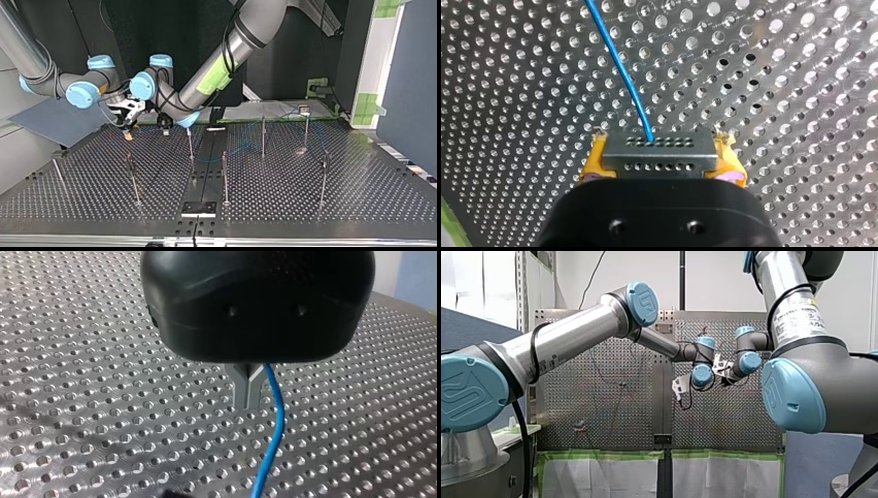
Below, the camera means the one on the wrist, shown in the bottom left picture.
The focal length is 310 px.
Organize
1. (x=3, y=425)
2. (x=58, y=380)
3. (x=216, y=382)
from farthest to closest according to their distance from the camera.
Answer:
(x=216, y=382), (x=58, y=380), (x=3, y=425)

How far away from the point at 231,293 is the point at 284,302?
14 mm

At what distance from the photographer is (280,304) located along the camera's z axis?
8.0 centimetres

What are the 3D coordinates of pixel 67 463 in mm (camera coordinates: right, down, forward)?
(-108, 58, 222)

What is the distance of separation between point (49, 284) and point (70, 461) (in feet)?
0.849

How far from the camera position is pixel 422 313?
0.599m

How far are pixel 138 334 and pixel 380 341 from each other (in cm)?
35.5

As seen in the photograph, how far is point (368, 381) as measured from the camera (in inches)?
15.20

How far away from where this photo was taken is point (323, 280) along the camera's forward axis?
76 millimetres

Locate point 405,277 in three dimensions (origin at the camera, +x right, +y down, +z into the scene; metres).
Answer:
(0.514, -0.292, 0.877)

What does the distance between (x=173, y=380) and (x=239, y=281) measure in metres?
0.240

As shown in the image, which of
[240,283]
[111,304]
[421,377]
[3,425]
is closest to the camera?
[240,283]

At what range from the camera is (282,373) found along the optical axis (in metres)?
0.359

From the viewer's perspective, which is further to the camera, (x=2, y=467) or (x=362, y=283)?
(x=2, y=467)

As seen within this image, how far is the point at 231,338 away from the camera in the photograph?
0.289 feet

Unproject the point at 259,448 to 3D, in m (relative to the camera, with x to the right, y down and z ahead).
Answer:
(0.034, 0.058, 0.270)

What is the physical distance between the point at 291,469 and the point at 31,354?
255 mm

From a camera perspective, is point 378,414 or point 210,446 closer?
point 210,446

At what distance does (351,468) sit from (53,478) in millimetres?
239

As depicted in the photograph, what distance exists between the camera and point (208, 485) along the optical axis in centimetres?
23.4

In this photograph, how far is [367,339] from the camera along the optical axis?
1.540 ft

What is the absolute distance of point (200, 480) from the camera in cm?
23.5

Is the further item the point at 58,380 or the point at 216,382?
the point at 216,382
